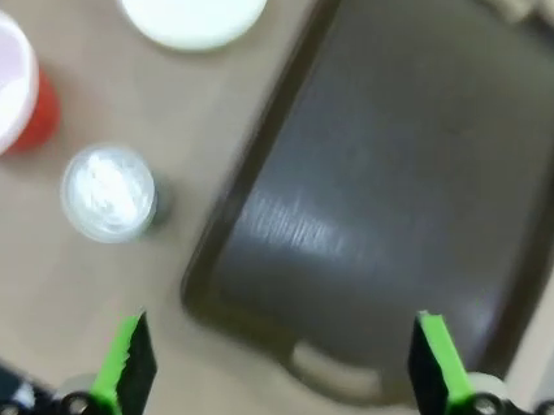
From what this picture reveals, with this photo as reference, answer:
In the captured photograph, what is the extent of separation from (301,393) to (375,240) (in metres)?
0.128

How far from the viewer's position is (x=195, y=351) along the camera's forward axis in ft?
1.091

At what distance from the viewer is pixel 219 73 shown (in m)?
0.340

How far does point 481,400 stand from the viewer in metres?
0.091

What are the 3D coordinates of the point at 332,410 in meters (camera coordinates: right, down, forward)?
(0.043, 0.155, 0.340)

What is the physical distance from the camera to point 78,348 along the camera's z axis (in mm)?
322

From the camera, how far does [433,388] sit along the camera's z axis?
107 mm

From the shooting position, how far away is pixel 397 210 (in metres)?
0.349

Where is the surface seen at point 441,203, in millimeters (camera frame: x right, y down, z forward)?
(127, -3, 351)

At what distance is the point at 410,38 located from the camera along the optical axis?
356 millimetres

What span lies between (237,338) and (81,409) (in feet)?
0.822

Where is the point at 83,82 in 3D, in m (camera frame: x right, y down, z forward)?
(-0.144, -0.093, 0.326)

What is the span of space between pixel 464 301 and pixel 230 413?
0.199 metres

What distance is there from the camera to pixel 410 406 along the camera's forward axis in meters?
0.338

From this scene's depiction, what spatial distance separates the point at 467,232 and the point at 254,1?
0.779 feet

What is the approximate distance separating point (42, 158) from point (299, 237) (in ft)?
0.657

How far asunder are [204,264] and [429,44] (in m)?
0.247

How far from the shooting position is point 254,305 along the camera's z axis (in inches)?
13.29
